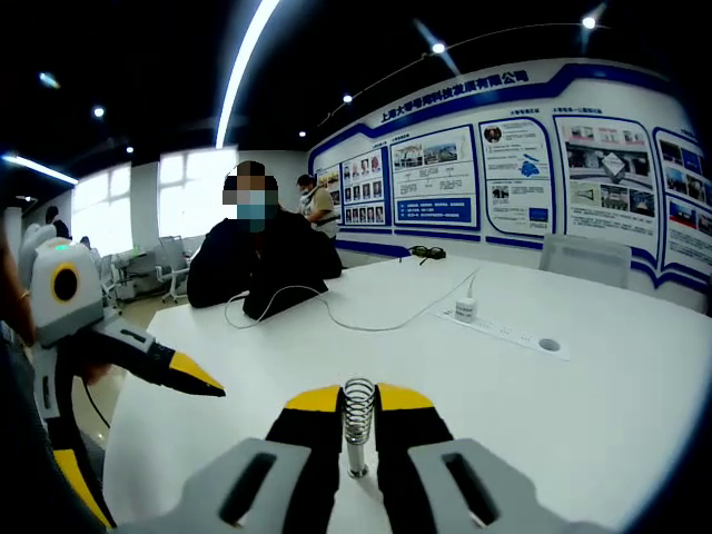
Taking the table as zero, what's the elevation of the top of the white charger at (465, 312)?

1.6 inches

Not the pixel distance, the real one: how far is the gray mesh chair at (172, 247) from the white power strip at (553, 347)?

107.8 inches

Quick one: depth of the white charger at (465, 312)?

15.2 inches

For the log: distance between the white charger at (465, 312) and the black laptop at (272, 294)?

15.4 inches

